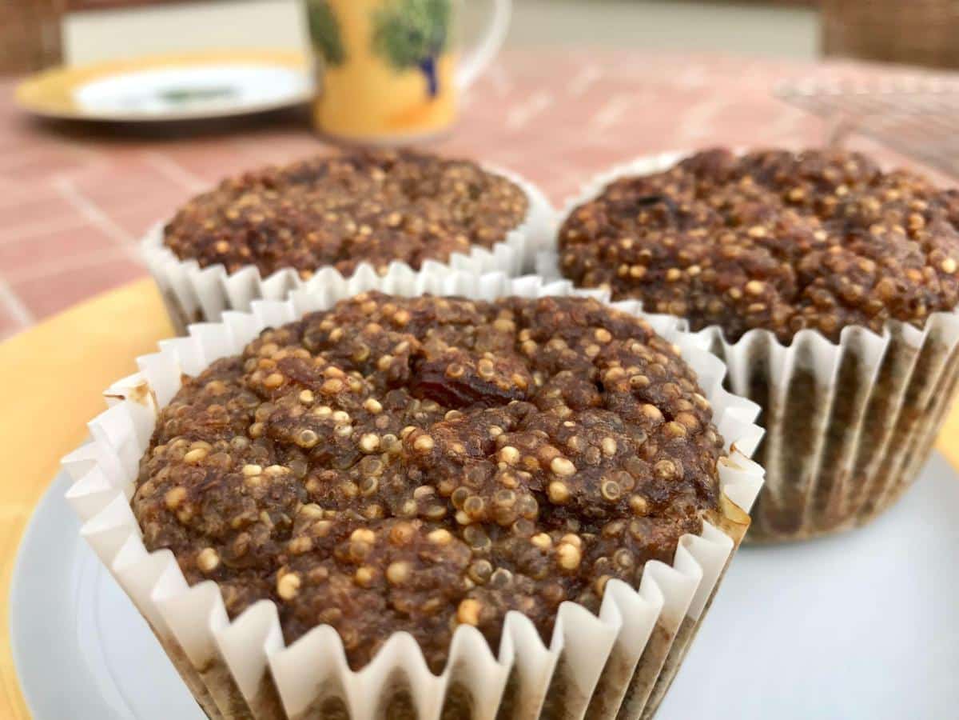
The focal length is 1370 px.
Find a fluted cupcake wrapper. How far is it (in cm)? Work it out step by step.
Location: (252, 285)
Edges: (160, 291), (555, 234)
Span in pixels = sqrt((555 - 160)^2 + (291 - 234)^2) = 399 px
Actual span ≈ 6.2 cm
Depth = focal length * actual span / span in pixels = 1370 * 6.2 / 399 = 21.3 cm
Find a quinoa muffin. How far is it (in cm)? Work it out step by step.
Location: (430, 466)
Edges: (133, 499), (722, 442)
Span in pixels = sqrt((722 - 133)^2 + (499 - 442)^2) = 592 px
Actual span ≈ 7.4 cm
Depth = focal length * actual span / span in pixels = 1370 * 7.4 / 592 = 17.1 cm
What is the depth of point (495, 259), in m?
0.212
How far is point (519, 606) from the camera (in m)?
0.161
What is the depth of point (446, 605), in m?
0.161
